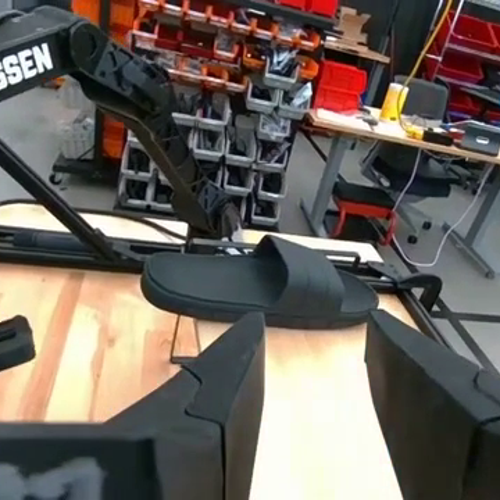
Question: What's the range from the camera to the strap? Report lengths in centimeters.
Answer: about 42.5cm

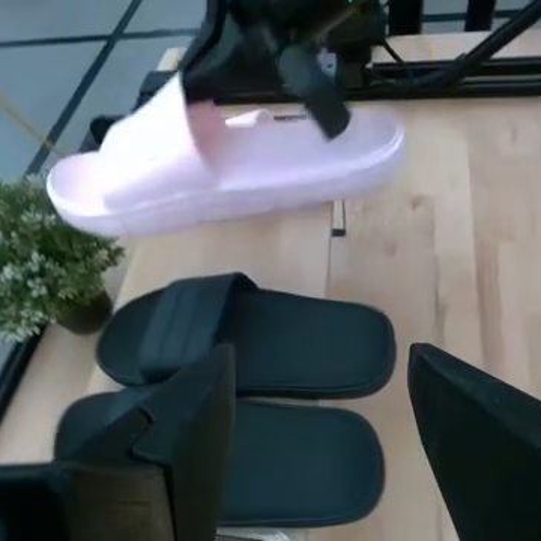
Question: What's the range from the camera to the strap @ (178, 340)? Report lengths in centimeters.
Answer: about 35.8cm

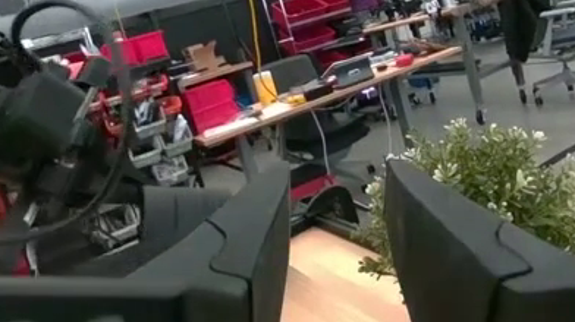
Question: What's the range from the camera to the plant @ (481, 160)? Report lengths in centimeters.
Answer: about 36.5cm

